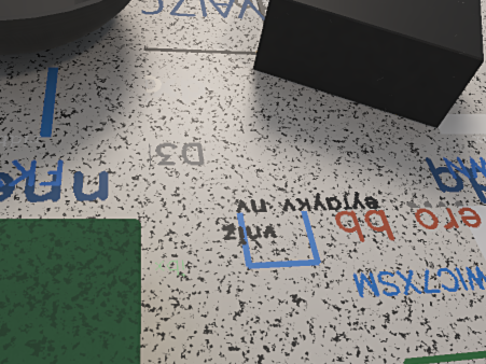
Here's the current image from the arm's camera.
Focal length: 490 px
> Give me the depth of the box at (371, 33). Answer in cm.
25.0 cm
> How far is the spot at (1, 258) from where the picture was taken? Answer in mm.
146 mm
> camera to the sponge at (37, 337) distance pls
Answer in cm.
13.3 cm
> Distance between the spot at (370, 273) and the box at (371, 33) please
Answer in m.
0.120 m
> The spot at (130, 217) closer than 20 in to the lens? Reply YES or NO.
YES
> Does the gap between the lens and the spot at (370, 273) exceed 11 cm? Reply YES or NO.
YES
